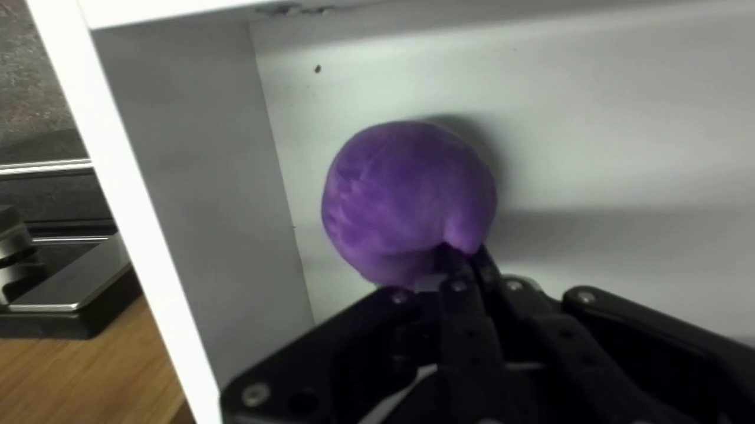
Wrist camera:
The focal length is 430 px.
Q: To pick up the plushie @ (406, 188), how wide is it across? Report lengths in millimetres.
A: Roughly 62 millimetres.
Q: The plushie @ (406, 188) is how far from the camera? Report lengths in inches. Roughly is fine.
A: 6 inches.
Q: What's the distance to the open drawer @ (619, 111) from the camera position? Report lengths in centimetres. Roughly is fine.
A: Close to 18 centimetres.
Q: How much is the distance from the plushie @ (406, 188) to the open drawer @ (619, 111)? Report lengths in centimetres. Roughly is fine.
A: It's about 10 centimetres.
